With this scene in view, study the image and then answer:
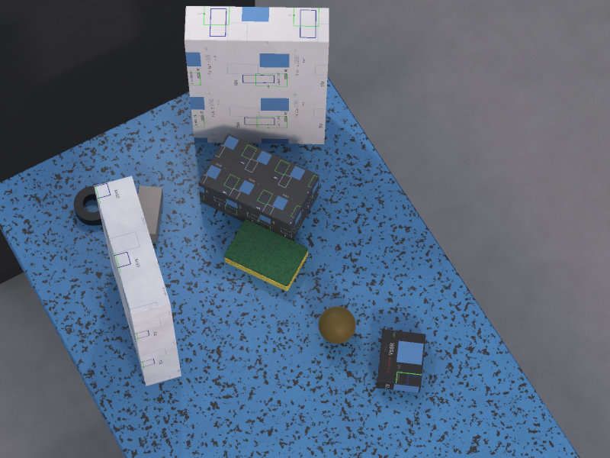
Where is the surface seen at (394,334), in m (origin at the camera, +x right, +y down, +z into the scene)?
(0.134, 0.159, 2.556)

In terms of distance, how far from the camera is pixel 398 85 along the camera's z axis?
3.619 meters

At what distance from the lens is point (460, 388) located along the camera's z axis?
2.552m

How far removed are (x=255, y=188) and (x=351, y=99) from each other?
1027 mm

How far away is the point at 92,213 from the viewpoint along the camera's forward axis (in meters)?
2.649

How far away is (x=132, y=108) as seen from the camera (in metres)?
3.105

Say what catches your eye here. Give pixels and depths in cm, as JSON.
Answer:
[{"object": "block", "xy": [152, 208], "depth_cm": 263.9}, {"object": "sponge", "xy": [266, 255], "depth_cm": 261.6}]

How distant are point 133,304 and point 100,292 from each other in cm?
32.4

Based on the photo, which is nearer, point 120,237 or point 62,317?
point 120,237

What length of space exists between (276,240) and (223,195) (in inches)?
4.24

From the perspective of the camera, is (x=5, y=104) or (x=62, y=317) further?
(x=5, y=104)

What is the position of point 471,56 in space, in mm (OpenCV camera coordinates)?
(357, -369, 3652)

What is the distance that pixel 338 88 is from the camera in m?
3.615

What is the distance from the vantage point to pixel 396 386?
2.536 metres

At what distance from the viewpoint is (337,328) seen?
8.318ft

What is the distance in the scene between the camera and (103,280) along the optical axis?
2621mm

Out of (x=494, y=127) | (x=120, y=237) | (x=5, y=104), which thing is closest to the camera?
(x=120, y=237)

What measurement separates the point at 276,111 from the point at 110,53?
0.418 meters
